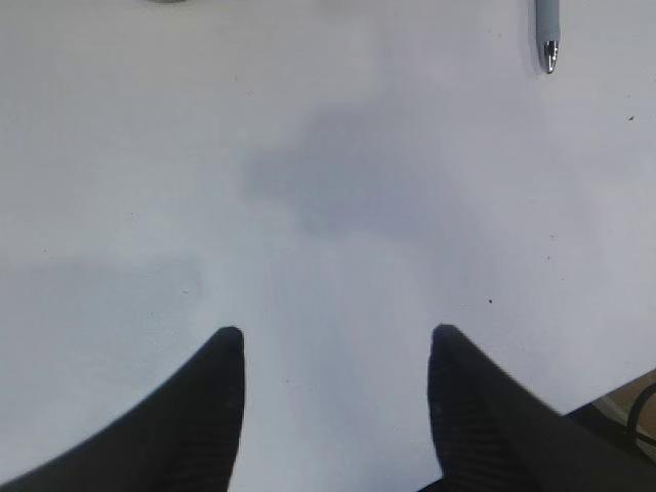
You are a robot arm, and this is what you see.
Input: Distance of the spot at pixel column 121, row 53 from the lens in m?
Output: 0.258 meters
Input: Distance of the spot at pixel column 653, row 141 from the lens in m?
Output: 0.286 meters
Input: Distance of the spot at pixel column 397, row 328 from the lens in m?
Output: 0.260 meters
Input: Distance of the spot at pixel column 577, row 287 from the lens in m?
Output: 0.273 meters
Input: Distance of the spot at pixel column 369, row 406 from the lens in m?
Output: 0.255 meters
